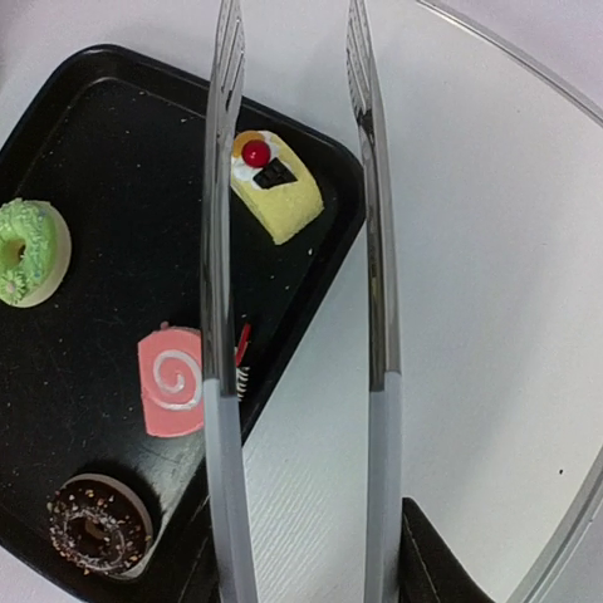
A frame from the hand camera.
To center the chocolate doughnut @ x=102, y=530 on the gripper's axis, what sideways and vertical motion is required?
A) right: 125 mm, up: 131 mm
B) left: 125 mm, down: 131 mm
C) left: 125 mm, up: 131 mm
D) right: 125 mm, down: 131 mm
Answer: B) left: 125 mm, down: 131 mm
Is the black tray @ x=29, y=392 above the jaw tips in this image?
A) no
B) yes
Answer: B) yes
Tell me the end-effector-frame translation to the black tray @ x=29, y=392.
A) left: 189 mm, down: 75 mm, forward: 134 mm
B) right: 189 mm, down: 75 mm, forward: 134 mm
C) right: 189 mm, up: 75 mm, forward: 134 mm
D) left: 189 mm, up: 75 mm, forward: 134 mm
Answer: A) left: 189 mm, down: 75 mm, forward: 134 mm
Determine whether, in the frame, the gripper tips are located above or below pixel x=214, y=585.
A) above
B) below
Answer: A) above
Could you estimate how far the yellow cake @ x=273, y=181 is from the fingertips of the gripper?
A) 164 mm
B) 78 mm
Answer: A) 164 mm
